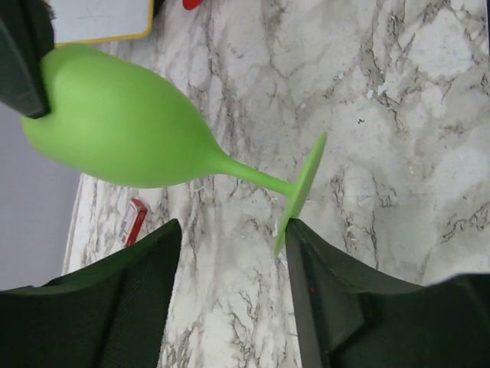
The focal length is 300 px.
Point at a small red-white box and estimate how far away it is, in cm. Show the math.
Position in the image: (136, 211)
Opposite edges: (123, 244), (140, 201)
Size in the image = sqrt((140 - 123)^2 + (244 - 201)^2) = 46 px
True size: about 7.3 cm
Distance from the camera = focal length * true size / size in the image = 300 * 7.3 / 46 = 47.6 cm
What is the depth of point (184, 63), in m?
0.470
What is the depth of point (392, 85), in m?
0.252
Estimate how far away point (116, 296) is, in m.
0.073
